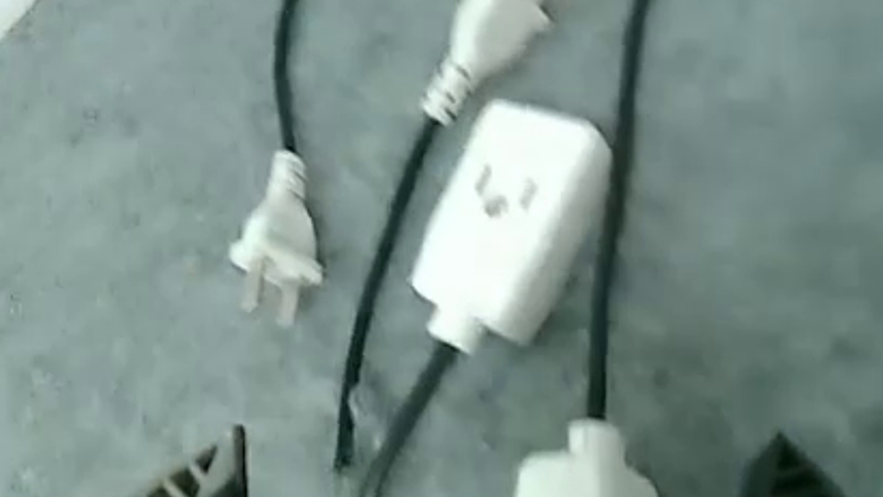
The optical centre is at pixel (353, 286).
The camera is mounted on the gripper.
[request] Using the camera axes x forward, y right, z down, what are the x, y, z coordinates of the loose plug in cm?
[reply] (26.3, -2.0, -1.5)
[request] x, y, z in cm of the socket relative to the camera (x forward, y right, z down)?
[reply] (21.8, 3.6, -1.5)
